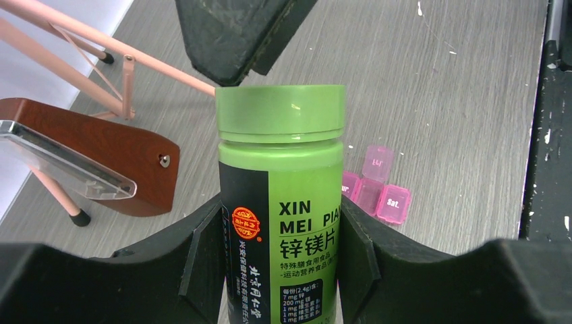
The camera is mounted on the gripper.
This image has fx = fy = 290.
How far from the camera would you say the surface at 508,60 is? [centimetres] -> 36.2 centimetres
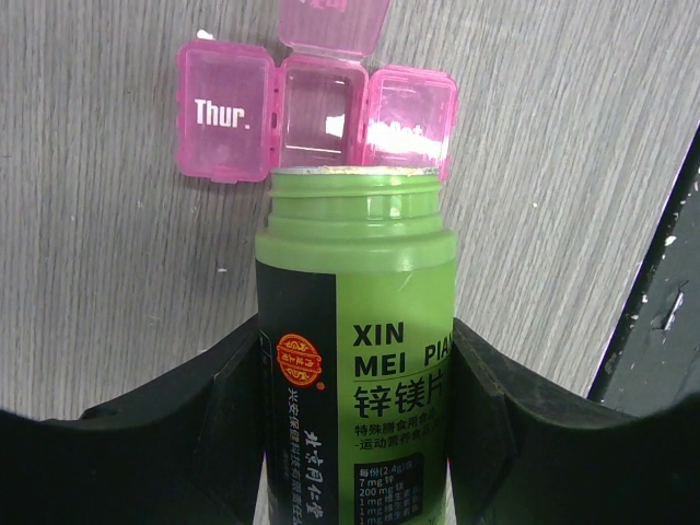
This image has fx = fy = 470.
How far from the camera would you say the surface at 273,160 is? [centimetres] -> 15.1 centimetres
